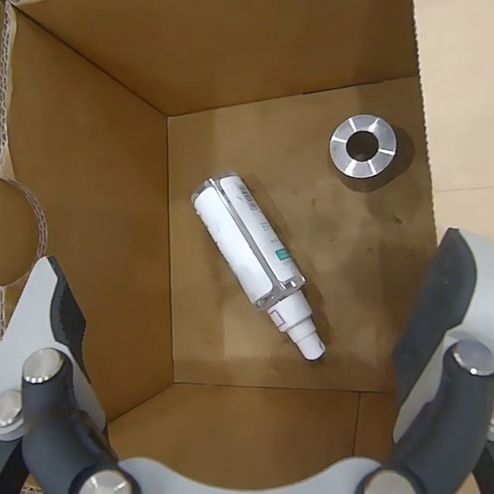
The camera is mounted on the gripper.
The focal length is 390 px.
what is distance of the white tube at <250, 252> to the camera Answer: 26.1 centimeters
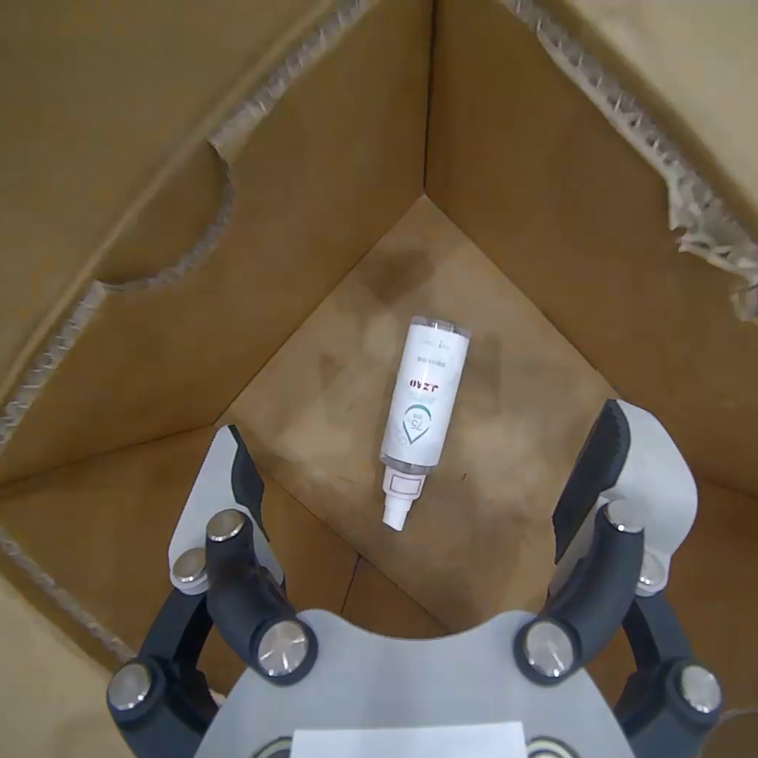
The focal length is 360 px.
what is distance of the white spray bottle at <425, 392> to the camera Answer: 21.8 centimeters
